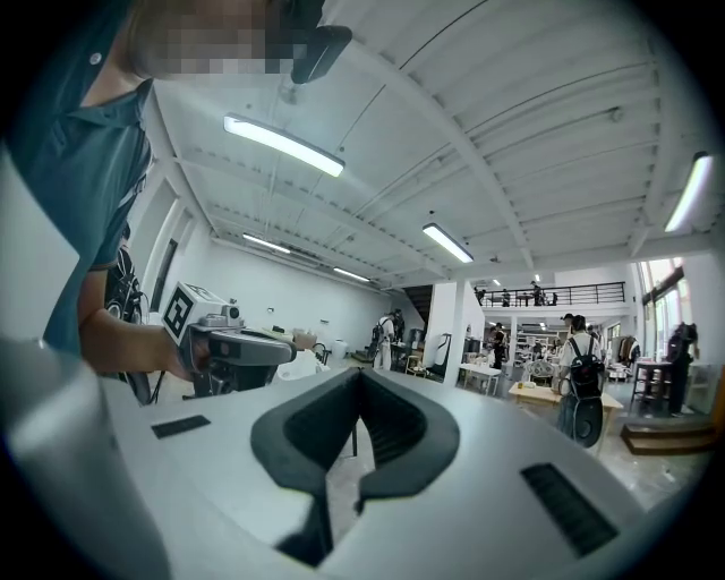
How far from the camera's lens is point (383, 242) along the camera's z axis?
2884 mm

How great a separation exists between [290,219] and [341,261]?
164.7cm

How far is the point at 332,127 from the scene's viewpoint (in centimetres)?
117.7

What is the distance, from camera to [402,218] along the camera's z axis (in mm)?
2366

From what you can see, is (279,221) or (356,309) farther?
(356,309)

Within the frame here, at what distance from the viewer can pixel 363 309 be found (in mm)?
5413

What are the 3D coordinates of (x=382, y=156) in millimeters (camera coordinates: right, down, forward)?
(174, -1254, 1431)

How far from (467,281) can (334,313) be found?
370.5cm

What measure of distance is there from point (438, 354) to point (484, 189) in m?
3.760

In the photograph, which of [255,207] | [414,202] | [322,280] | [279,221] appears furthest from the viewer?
[322,280]

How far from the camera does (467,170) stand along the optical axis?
1.318m

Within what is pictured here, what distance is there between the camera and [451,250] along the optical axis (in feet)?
7.587

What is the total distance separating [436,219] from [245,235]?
12.619ft

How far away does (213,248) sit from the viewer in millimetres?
3703

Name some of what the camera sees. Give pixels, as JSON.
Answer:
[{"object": "railed mezzanine", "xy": [549, 296]}]

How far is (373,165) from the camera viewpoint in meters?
1.562

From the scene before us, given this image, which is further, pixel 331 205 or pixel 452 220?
pixel 331 205

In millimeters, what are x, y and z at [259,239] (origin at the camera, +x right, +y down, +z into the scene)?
(-2402, -1051, 3497)
